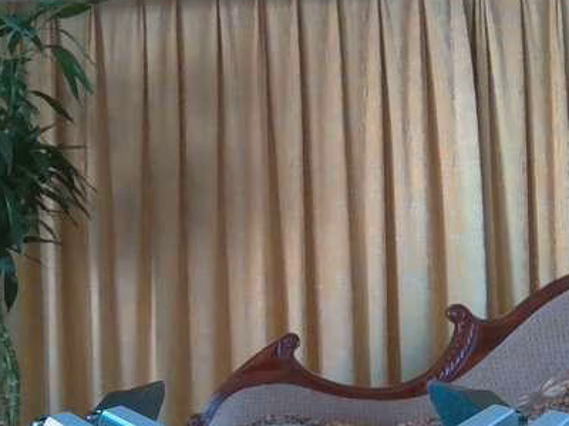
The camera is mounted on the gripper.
**Question:** In this picture, how far from the camera is the spot at pixel (134, 273)?
**Answer:** 2.40 meters

**Question:** How far is the spot at pixel (59, 405) away from the spot at pixel (134, 273)?
**Answer:** 0.64 meters

**Question:** is the spot at pixel (292, 209) behind the spot at pixel (275, 358) depth-wise
Answer yes or no.
**Answer:** yes

**Question:** Range to the spot at pixel (440, 266)?
**Answer:** 2.37 meters

**Question:** From where this photo was taken, how far away is the spot at pixel (59, 405)?
**Answer:** 2.26 meters

